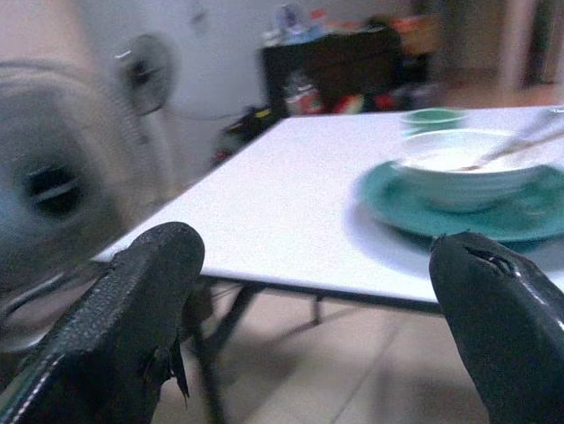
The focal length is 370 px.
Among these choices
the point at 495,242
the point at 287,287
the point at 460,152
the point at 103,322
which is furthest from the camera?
the point at 460,152

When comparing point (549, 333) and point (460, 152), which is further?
point (460, 152)

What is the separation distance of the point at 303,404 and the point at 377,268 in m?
0.706

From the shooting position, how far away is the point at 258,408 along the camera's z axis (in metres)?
0.921

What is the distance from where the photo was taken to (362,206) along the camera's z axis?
460 mm

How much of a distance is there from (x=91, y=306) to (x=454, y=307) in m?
0.077

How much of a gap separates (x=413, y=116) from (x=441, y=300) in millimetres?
516

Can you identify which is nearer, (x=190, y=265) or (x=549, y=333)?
(x=549, y=333)

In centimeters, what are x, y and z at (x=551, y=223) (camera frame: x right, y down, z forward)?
(25.0, 1.0, 33.5)

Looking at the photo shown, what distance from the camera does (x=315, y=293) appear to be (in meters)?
0.336

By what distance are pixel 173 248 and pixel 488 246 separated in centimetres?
6.9

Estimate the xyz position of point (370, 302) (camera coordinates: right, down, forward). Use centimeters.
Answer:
(7.7, 7.8, 31.4)

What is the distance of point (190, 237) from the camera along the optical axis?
92 millimetres

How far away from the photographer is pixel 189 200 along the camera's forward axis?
22.12 inches

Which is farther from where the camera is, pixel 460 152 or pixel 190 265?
pixel 460 152

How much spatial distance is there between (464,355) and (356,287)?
0.806 ft

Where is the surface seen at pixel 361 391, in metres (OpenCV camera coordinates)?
(0.202, 0.455, 0.921)

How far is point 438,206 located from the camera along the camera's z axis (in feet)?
1.298

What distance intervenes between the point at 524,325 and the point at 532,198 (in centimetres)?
39.7

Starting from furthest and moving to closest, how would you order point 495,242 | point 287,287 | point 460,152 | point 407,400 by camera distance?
point 407,400 > point 460,152 > point 287,287 > point 495,242

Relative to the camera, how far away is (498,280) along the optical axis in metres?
0.072

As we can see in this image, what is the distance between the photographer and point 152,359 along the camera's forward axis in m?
0.071

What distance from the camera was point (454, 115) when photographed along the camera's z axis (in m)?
0.515
